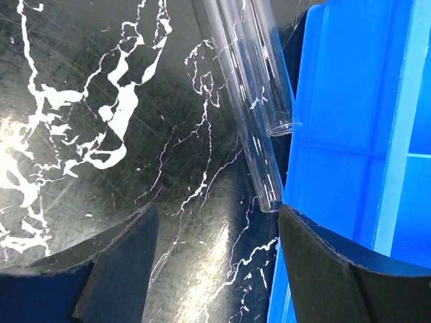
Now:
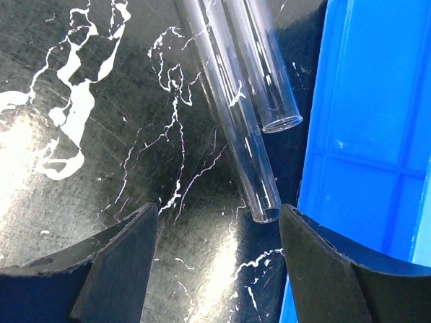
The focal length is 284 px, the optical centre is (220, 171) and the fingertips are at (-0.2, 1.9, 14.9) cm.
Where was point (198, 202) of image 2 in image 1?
[221, 191]
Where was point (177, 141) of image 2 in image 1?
[206, 138]
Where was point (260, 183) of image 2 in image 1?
[268, 178]
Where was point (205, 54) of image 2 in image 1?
[230, 64]
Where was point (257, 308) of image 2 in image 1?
[267, 288]
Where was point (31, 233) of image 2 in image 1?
[77, 216]
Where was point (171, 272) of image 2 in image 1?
[195, 253]
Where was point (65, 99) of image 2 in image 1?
[113, 98]
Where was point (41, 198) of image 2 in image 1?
[87, 185]
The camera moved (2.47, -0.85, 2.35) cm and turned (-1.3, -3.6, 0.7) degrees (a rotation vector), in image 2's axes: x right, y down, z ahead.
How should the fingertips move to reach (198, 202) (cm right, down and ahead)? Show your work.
In image 1: (221, 191)
Lens distortion: small
With the camera's turn undone = (221, 191) rotated by (1.3, 3.6, -0.7) degrees = (239, 184)
Shift in x = 239 - 198 = 41 px
Pixels from centre = 239 - 220 = 19 px
Depth = (focal length * move right - pixels from centre * move ahead) / shift = (284 * 2.47 - 19 * 2.35) / 41 = (701.48 - 44.65) / 41 = 656.83 / 41 = 16.0 cm
Right of the camera = (x - centre x) * depth / focal length = (198 - 220) * 16.0 / 284 = -1.2 cm
Down from the camera = (y - centre y) * depth / focal length = (202 - 171) * 16.0 / 284 = 1.7 cm
From the fingertips = (right, down, depth) - fingertips = (-1.2, 1.7, 16.0) - (-0.2, 1.9, 14.9) = (-1.0, -0.2, 1.1) cm
Between the fingers? maybe
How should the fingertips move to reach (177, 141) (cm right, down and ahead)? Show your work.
In image 1: (206, 138)
Lens distortion: small
With the camera's turn undone = (206, 138) rotated by (1.3, 3.6, -0.7) degrees = (223, 132)
Shift in x = 223 - 177 = 46 px
Pixels from centre = 223 - 220 = 3 px
Depth = (focal length * move right - pixels from centre * move ahead) / shift = (284 * 2.47 - 3 * 2.35) / 46 = (701.48 - 7.05) / 46 = 694.43 / 46 = 15.1 cm
Right of the camera = (x - centre x) * depth / focal length = (177 - 220) * 15.1 / 284 = -2.3 cm
Down from the camera = (y - centre y) * depth / focal length = (141 - 171) * 15.1 / 284 = -1.6 cm
From the fingertips = (right, down, depth) - fingertips = (-2.3, -1.6, 15.1) - (-0.2, 1.9, 14.9) = (-2.1, -3.5, 0.2) cm
Between the fingers? no
